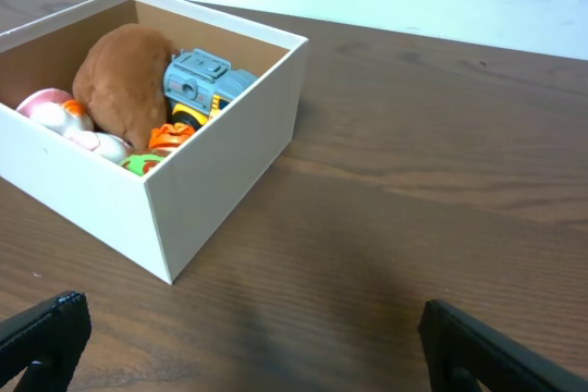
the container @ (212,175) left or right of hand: left
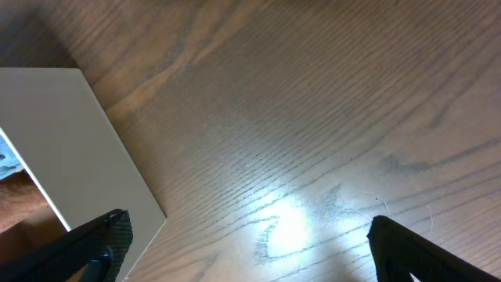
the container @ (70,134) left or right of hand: left
